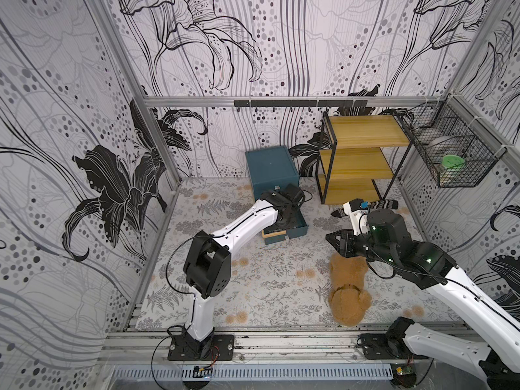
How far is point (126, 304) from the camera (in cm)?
87.9
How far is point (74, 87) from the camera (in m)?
0.643
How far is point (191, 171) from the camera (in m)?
1.242
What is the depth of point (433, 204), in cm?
104.7
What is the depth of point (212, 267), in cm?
49.1
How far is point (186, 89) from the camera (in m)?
0.915
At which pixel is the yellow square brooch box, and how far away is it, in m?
(266, 233), 0.897 m
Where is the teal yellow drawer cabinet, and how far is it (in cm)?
(268, 171), 95.7 cm
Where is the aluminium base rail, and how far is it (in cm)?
(121, 346), 77.2 cm
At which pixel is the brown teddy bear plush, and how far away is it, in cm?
(349, 300), 75.6 cm
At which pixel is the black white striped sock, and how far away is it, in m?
(390, 204), 1.103 m
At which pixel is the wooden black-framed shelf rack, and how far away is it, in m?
(346, 169), 1.004 m
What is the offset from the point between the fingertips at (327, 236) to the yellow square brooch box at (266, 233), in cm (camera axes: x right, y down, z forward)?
-18.5, 1.9, 21.3
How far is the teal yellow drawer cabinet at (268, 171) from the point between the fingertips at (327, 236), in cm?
39.6
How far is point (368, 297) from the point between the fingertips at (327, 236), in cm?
25.0
